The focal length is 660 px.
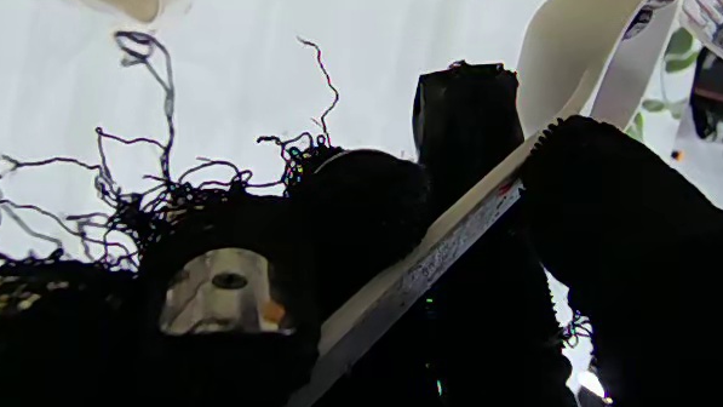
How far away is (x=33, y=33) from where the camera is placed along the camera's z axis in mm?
418

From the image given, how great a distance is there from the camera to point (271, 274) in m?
0.071

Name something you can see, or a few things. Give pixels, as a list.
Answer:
- pale spoon [601,39]

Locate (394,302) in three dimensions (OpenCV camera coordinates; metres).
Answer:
(0.004, 0.012, 0.086)

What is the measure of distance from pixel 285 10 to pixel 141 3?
13.0 centimetres

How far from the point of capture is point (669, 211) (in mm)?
80

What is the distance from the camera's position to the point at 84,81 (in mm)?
450

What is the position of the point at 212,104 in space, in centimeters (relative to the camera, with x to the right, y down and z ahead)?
(-11.9, -8.0, 52.6)

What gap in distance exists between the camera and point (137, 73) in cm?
47.4

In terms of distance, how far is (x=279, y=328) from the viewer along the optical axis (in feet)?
0.216

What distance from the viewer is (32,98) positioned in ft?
1.414

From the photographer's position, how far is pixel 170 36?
484 millimetres

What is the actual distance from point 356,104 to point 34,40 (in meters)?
0.302

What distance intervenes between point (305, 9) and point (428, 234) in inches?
19.90

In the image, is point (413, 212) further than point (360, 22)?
No

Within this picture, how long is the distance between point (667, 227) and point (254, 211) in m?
0.048
